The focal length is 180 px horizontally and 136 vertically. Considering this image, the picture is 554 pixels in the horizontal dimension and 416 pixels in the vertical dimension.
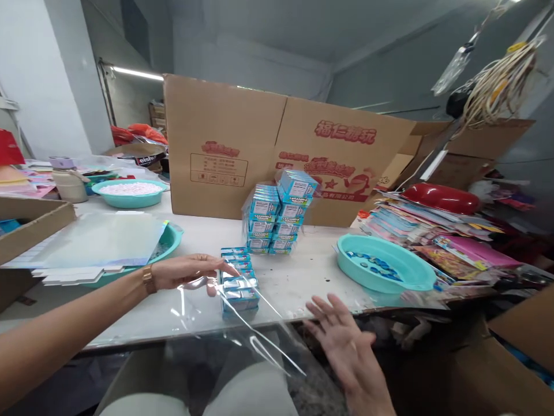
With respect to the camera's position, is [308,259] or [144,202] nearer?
[308,259]

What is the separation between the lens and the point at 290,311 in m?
0.487

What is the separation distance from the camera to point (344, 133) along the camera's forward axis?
0.741 m

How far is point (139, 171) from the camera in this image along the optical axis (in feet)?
4.915

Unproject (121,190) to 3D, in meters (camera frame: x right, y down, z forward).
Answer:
(-0.839, -0.124, 0.910)

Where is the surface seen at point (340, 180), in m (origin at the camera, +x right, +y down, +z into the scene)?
(0.296, -0.172, 0.880)

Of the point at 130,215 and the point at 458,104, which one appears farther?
the point at 458,104

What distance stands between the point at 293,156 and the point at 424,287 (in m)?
0.719

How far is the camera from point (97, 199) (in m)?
0.876

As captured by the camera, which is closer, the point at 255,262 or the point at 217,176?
the point at 255,262

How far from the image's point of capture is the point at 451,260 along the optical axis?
725mm

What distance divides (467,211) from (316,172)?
0.659 meters

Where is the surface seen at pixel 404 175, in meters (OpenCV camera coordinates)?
(0.836, -0.286, 1.254)

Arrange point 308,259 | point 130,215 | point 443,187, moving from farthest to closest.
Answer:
point 443,187, point 308,259, point 130,215

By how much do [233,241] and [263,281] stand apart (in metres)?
0.272

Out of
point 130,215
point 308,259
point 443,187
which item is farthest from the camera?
point 443,187

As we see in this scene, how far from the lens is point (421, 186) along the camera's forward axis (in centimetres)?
88.6

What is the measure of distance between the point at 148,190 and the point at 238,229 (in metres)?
0.616

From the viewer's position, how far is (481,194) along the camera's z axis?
224.6 cm

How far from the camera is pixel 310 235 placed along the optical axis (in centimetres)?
93.1

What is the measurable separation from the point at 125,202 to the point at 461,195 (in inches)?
58.65

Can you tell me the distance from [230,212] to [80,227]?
1.726 ft

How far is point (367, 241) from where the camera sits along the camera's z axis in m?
0.778
